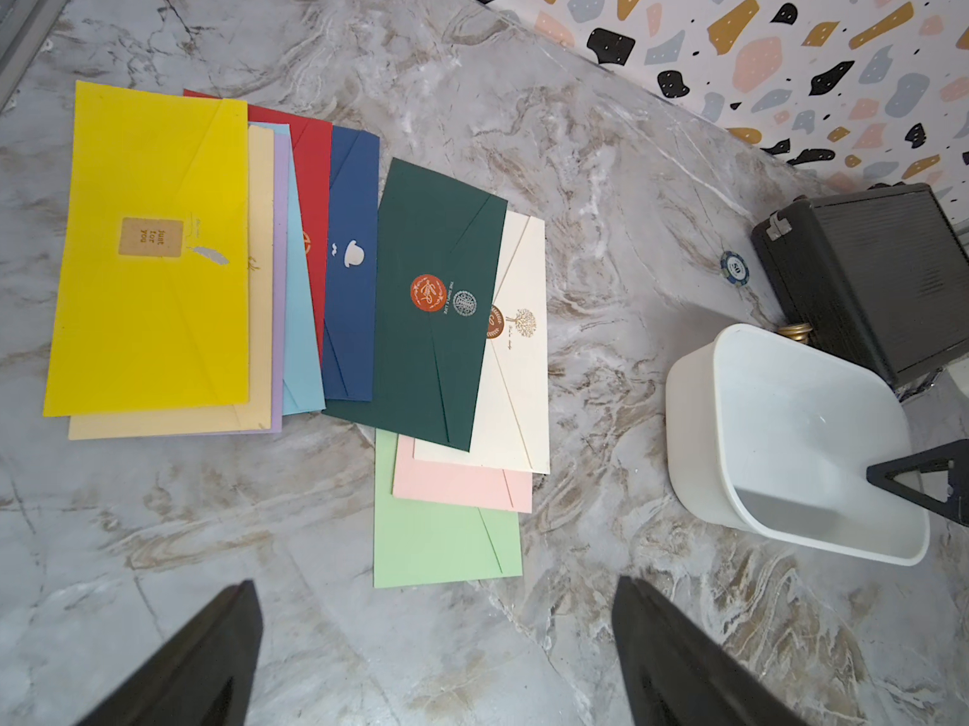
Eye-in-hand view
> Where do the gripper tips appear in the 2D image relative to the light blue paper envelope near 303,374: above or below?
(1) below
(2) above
(1) below
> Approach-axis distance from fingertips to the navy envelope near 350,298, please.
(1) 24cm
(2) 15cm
(1) 24cm
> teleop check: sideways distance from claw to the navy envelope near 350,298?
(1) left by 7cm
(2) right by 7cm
(1) left by 7cm
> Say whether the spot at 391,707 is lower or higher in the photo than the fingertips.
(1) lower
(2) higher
(1) lower
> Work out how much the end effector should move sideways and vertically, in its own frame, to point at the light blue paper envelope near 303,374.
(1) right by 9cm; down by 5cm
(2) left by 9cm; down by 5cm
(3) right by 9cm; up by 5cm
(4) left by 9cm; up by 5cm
(2) left by 9cm; down by 5cm
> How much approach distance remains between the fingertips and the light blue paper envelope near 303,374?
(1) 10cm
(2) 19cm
(2) 19cm
